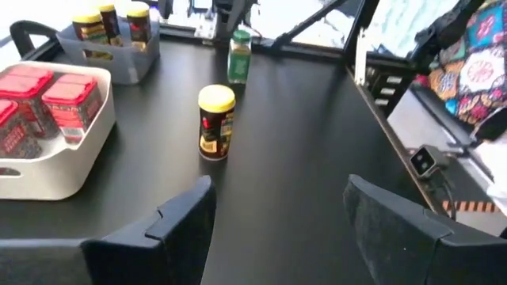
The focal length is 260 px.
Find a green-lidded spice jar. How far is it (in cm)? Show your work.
Pixel: (240, 48)
Opposite edges: (236, 83), (242, 30)
Span in the image = sqrt((242 - 236)^2 + (83 - 30)^2) = 53 px
Real span ≈ 11.1 cm
Distance = focal length * real span / span in the image = 260 * 11.1 / 53 = 54.5 cm
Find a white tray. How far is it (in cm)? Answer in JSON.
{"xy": [51, 178], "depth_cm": 28.8}
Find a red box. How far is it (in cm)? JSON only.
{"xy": [21, 88], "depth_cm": 32.4}
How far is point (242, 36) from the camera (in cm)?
51.3
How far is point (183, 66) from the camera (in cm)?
58.7
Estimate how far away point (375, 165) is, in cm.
45.4
